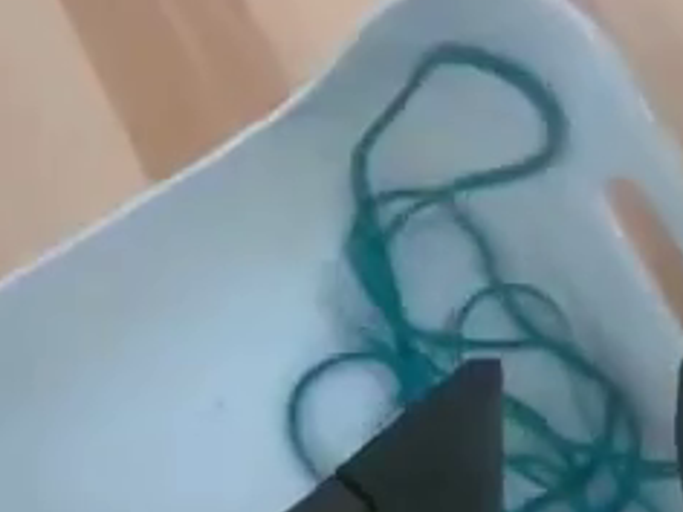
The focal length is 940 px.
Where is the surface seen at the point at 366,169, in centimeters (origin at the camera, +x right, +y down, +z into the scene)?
(0.6, -2.0, 21.3)

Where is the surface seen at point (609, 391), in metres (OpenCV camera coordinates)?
(0.062, 0.031, 0.210)

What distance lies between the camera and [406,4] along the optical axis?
142mm

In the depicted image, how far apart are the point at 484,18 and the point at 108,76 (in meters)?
0.101

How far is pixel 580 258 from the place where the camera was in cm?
21.4

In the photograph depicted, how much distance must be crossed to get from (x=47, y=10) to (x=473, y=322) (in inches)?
4.53

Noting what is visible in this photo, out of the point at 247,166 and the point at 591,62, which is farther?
the point at 247,166

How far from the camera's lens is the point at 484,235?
0.213 meters

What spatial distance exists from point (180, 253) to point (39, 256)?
0.029 meters

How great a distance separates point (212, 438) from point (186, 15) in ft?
0.304

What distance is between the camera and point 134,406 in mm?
210

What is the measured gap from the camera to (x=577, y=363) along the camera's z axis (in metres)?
0.210

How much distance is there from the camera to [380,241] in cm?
21.3

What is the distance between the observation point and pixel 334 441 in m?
0.210

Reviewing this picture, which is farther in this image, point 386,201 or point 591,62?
point 386,201

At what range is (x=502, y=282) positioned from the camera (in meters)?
0.212

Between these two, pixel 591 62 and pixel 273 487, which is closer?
pixel 591 62

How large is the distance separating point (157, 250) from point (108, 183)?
0.018m

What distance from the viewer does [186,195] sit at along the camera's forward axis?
21.3 cm

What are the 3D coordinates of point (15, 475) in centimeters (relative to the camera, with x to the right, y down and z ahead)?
(-6.6, 4.5, 20.9)
